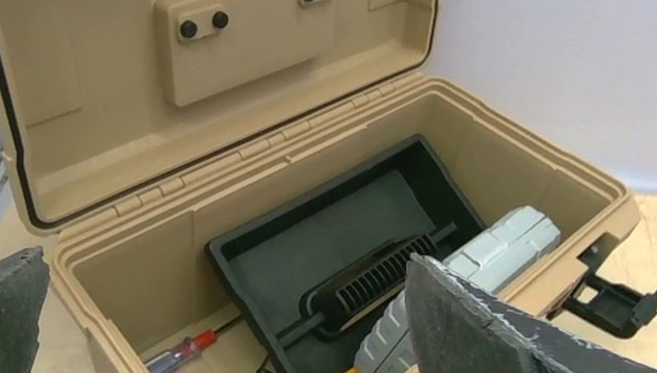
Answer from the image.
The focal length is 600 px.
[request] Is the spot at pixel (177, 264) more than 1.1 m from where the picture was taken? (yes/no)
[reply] no
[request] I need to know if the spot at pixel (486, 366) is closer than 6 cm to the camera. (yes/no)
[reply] no
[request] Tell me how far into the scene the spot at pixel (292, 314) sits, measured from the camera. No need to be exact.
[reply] roughly 54 cm
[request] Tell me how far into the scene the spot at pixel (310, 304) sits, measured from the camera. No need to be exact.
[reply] roughly 54 cm
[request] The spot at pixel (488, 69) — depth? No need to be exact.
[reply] roughly 74 cm
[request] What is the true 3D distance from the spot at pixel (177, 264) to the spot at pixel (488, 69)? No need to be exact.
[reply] roughly 45 cm
